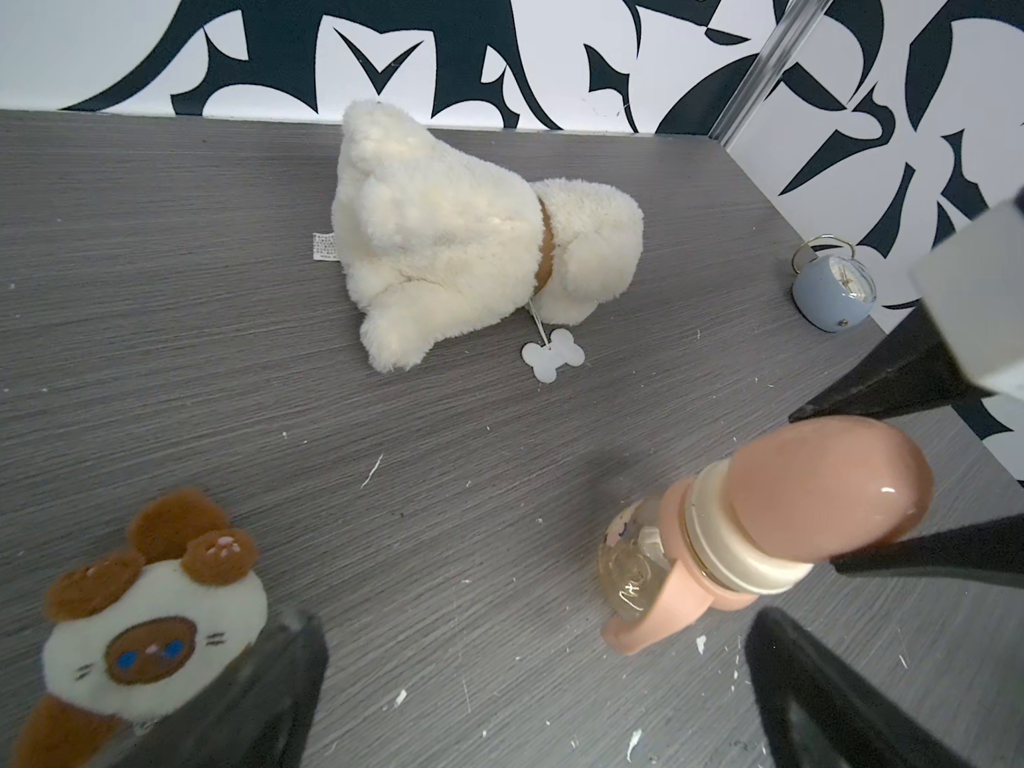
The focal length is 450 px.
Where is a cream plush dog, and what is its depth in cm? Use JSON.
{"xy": [456, 239], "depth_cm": 28.0}
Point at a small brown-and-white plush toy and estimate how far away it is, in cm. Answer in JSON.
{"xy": [155, 616], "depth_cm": 18.1}
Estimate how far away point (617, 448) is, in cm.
35.2
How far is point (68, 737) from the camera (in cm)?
16.4
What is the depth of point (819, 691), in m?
0.070
